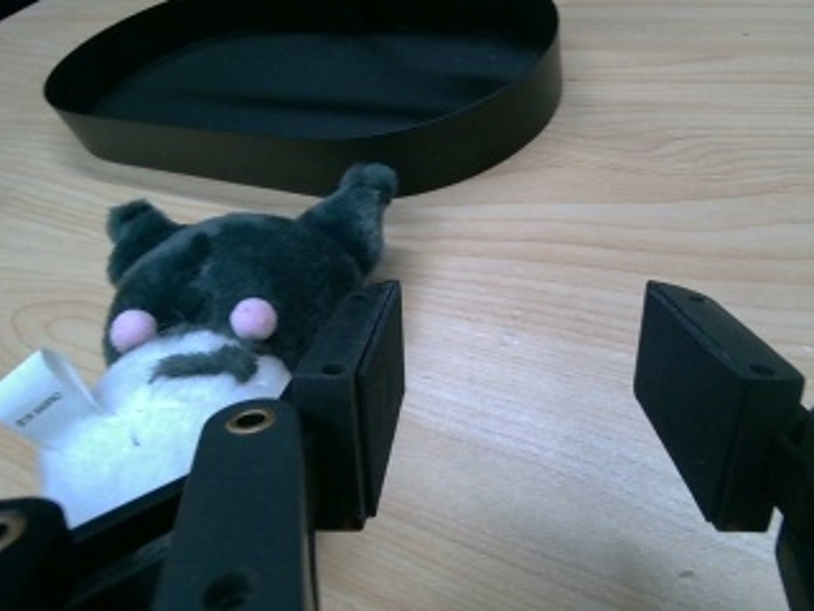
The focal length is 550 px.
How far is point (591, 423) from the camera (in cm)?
14.7
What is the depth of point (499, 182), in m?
0.22
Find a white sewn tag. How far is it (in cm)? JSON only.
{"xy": [39, 400], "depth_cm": 10.3}
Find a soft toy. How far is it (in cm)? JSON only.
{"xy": [232, 283], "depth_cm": 13.9}
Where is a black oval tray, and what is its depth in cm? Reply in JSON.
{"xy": [258, 92], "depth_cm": 30.8}
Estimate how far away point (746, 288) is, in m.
0.17
